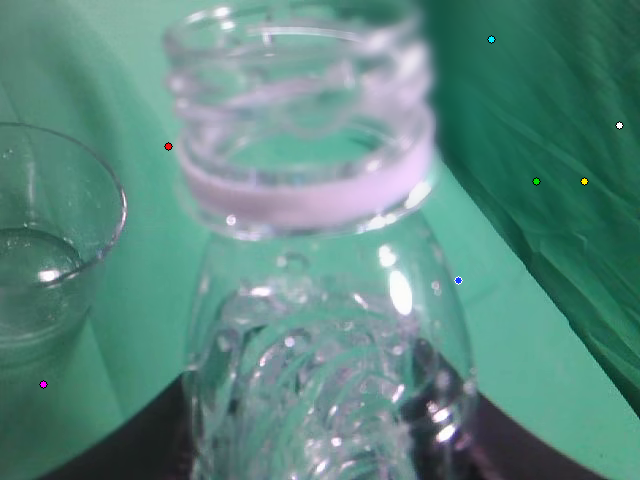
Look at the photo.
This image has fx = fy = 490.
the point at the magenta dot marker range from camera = 0.24m
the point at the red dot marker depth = 0.36m
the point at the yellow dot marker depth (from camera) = 0.43m
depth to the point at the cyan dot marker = 0.46m
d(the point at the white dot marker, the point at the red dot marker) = 0.36m
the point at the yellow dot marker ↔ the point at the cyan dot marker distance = 0.16m
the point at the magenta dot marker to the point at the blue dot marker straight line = 0.30m
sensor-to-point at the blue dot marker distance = 0.41m
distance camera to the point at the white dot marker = 0.40m
